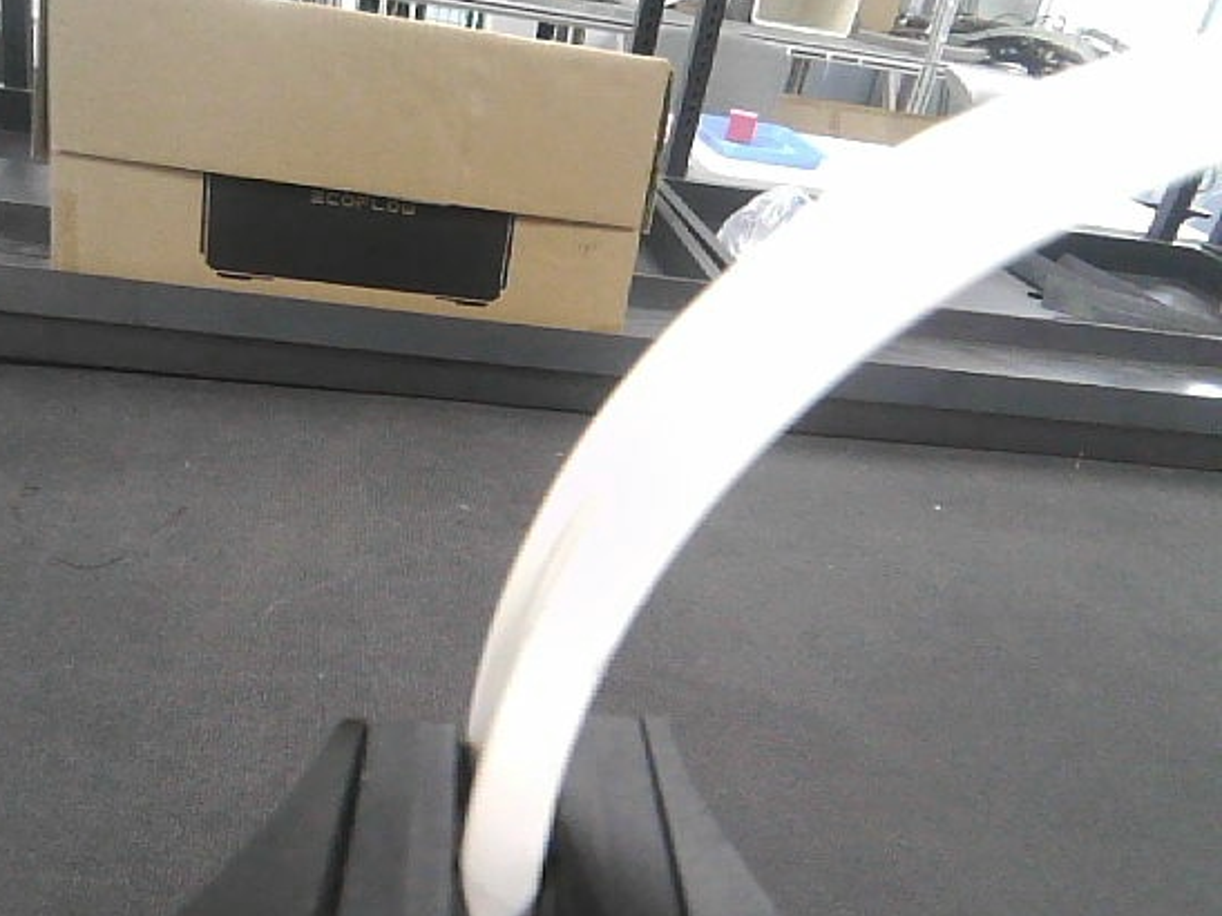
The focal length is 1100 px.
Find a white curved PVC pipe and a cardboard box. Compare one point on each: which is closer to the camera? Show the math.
White curved PVC pipe: at (1006, 175), depth ≈ 8.4 cm
Cardboard box: at (255, 146), depth ≈ 82.8 cm
Comparison: 8.4 < 82.8
Closer to the camera: white curved PVC pipe
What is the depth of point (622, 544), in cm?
9.1
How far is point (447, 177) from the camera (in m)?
0.857
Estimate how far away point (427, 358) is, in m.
0.901
